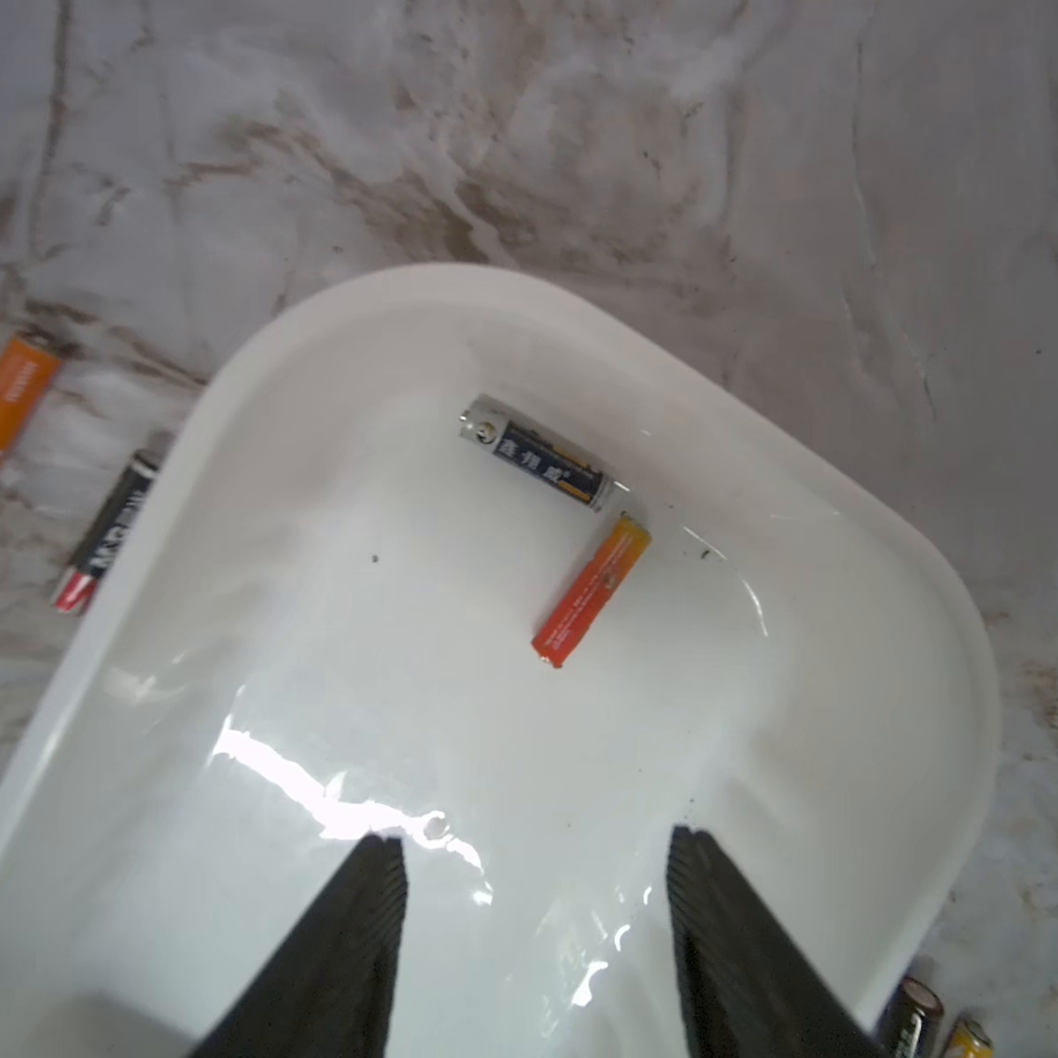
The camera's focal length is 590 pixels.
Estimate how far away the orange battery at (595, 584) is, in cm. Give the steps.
Actual size ≈ 4.4 cm
Edges: (543, 659), (639, 524)
Size in pixels = sqrt((639 - 543)^2 + (659 - 524)^2) = 166 px
Depth = focal length * actual size / size in pixels = 590 * 4.4 / 166 = 15.6 cm
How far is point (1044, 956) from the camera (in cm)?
20.6
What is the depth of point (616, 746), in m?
0.175
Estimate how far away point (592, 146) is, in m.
0.159
